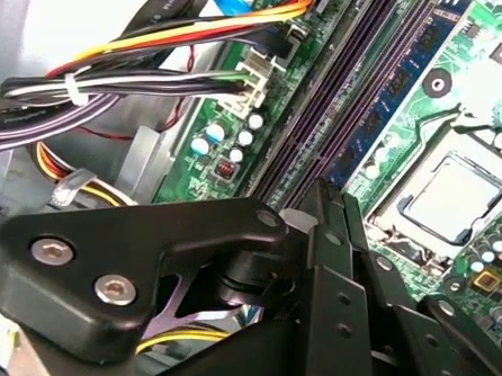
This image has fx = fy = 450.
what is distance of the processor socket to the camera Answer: roughly 200 mm
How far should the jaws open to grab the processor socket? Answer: roughly 56 mm
